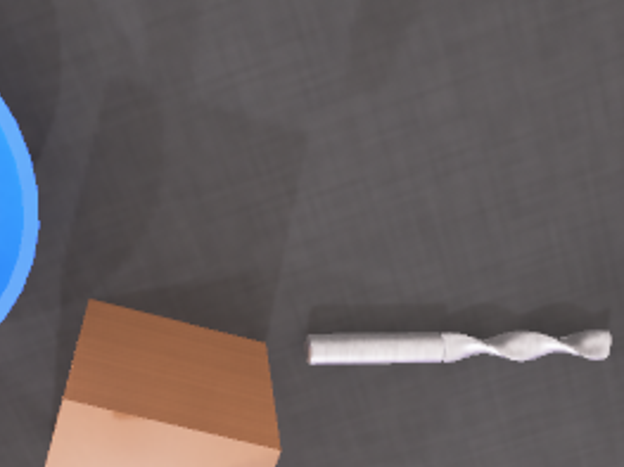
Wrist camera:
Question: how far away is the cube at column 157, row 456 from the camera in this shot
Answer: 17.0 centimetres

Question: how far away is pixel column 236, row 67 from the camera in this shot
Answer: 18.8 centimetres

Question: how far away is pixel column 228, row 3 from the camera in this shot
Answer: 18.3 centimetres

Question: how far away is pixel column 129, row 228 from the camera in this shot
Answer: 19.8 centimetres

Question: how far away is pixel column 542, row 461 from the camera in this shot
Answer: 23.5 centimetres

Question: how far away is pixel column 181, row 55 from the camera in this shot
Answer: 18.5 centimetres

